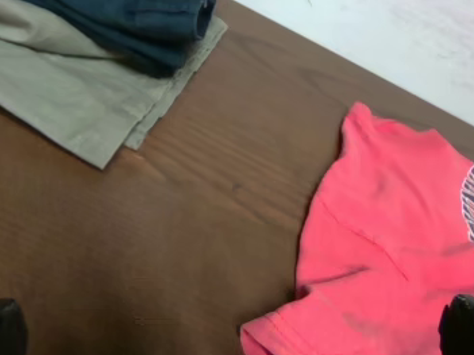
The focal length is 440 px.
Q: Which way should I jog the tool to line it up with the navy garment at 146,23, left or right?
[A] right
[B] left
A: B
Q: How far ahead along the tool axis is the navy garment at 146,23 from the TCP?
[A] 240 mm
[B] 365 mm
A: A
Q: Do the fingers need to come up or go down in the wrist cam's view to aim at the navy garment at 146,23?
[A] down
[B] up
A: B
